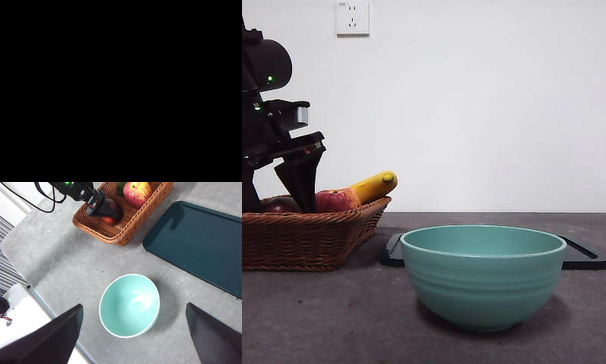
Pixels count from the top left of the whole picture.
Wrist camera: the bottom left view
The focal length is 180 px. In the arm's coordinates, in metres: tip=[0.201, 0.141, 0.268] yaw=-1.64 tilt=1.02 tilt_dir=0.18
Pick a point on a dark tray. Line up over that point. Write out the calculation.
Dark tray: at (207, 247)
Going straight down, the gripper lands at: (188, 360)
Gap right in the image ≈ 0.075 m
Gap up in the image ≈ 0.212 m
Image right, in the arm's axes = (cos(yaw), sin(yaw)) = (cos(-1.64), sin(-1.64)) = (-0.069, -0.998)
Image up, in the arm's axes = (-sin(yaw), cos(yaw)) = (0.998, -0.069)
Move = gap right · image right + gap up · image up = 0.075 · (-0.069, -0.998) + 0.212 · (0.998, -0.069) = (0.206, -0.089) m
New position = tip + move = (0.201, 0.141) + (0.206, -0.089) = (0.407, 0.052) m
Distance to move = √(0.206² + (-0.089)²) = 0.224 m
Already lined up (within 0.02 m)? 0.224 ≥ 0.02, so no
